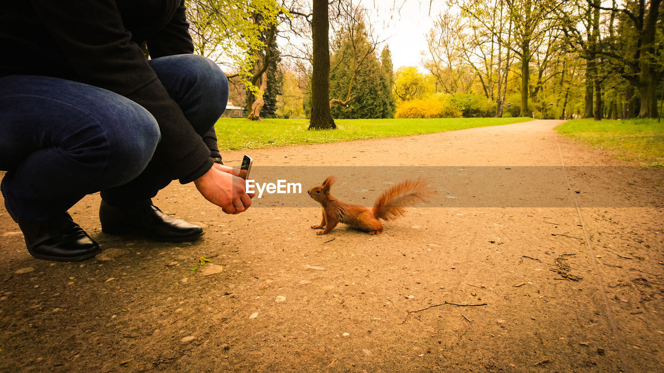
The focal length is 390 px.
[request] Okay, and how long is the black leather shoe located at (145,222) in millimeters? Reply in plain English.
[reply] It measures roughly 258 mm.
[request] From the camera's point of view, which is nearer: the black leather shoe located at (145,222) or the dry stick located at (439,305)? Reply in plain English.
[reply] The dry stick is in front.
